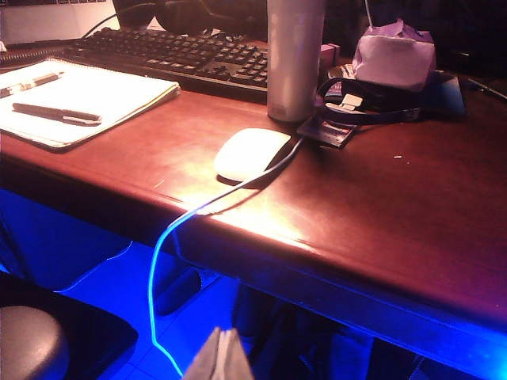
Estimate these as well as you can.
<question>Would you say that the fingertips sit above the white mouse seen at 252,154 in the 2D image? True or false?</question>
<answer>False.</answer>
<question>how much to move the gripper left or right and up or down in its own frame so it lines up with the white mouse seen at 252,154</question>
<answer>Left 0.2 centimetres and down 7.1 centimetres.</answer>
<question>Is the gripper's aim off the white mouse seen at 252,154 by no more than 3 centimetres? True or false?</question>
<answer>False.</answer>
